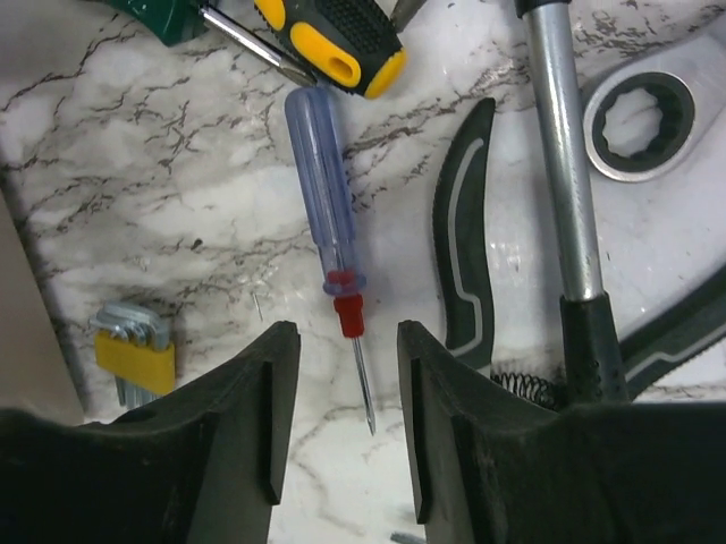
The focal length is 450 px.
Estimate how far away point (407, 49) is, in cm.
14.1
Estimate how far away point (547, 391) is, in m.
0.17
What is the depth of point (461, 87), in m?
0.14
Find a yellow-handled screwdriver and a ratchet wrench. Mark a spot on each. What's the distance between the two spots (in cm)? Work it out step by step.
Yellow-handled screwdriver: pixel (346, 39), depth ≈ 12.0 cm
Ratchet wrench: pixel (684, 76), depth ≈ 12.6 cm
Gap across the image ≈ 9.7 cm
Depth gap = 12.6 - 12.0 = 0.6 cm
Distance = √(gap across the image² + depth gap²) = √(9.7² + 0.6²) = 9.7 cm
